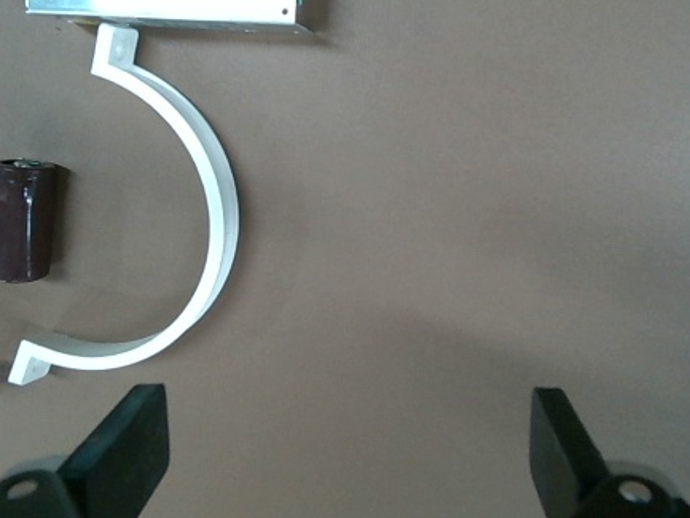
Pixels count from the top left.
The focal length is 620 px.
### After a quarter turn to the right, which edge would the dark brown cylinder at column 23, row 184 be closer to, the top or bottom?
top

### Suppose the arm on whichever side of the frame is closer handles the dark brown cylinder at column 23, row 184. Is that the left-side arm?
yes

